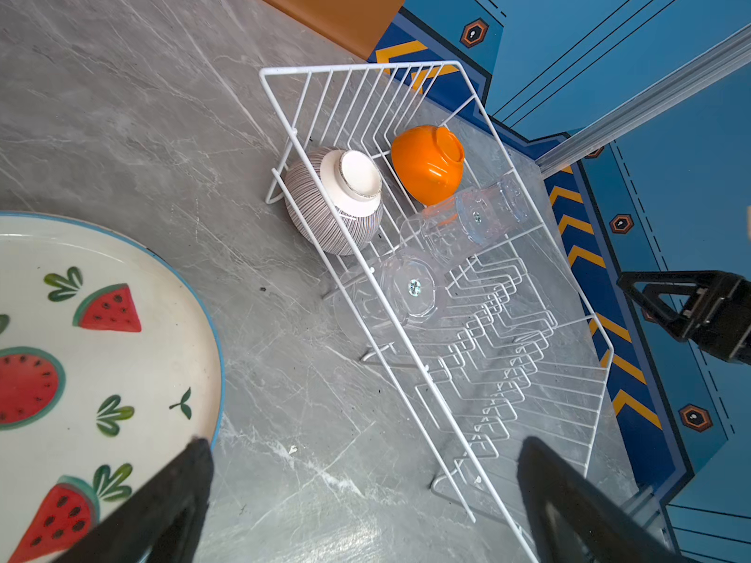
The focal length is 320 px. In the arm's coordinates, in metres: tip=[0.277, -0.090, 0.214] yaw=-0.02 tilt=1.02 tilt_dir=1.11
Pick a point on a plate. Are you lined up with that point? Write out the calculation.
Plate: at (77, 362)
Spot straight below the gripper: (218, 438)
Offset right in the image ≈ -0.094 m
Offset up in the image ≈ 0.042 m
Image right, in the arm's axes = (cos(yaw), sin(yaw)) = (cos(-0.02), sin(-0.02)) = (1.000, -0.020)
Image up, in the arm's axes = (-sin(yaw), cos(yaw)) = (0.020, 1.000)
Move = offset right × image right + offset up × image up = -0.094 × (1.000, -0.020) + 0.042 × (0.020, 1.000) = (-0.093, 0.044) m
Target = tip + move = (0.277, -0.090) + (-0.093, 0.044) = (0.184, -0.046) m
Length of the move = √((-0.093)² + 0.044²) = 0.103 m
Lined up (within 0.02 m)? 0.103 ≥ 0.02, so no
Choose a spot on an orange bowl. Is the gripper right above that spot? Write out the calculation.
Orange bowl: at (427, 151)
Spot straight below the gripper: (218, 438)
Offset right in the image ≈ 0.185 m
Offset up in the image ≈ 0.309 m
Image right, in the arm's axes = (cos(yaw), sin(yaw)) = (cos(-0.02), sin(-0.02)) = (1.000, -0.020)
Image up, in the arm's axes = (-sin(yaw), cos(yaw)) = (0.020, 1.000)
Move = offset right × image right + offset up × image up = 0.185 × (1.000, -0.020) + 0.309 × (0.020, 1.000) = (0.191, 0.305) m
Target = tip + move = (0.277, -0.090) + (0.191, 0.305) = (0.468, 0.215) m
Length of the move = √(0.191² + 0.305²) = 0.360 m
Lined up (within 0.02 m)? 0.360 ≥ 0.02, so no
